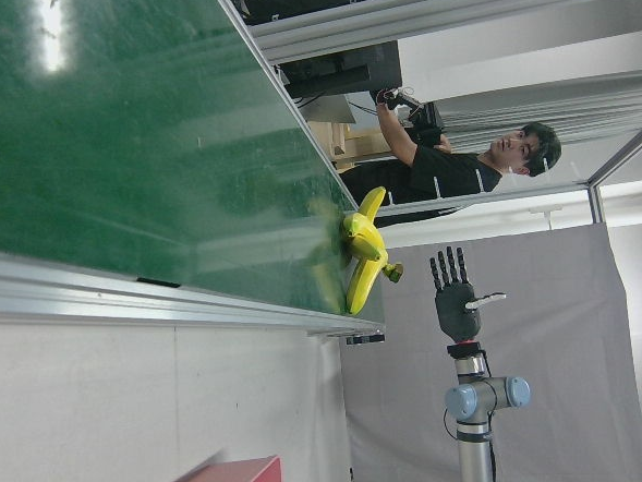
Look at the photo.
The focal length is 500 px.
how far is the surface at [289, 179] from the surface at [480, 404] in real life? 2.9 ft
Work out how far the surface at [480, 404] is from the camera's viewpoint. 3.9 ft
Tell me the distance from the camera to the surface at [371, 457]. 5.7 ft
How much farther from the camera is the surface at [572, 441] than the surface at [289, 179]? 3.3 ft
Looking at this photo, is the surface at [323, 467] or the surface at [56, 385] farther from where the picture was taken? the surface at [323, 467]
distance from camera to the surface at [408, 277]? 5.9 ft
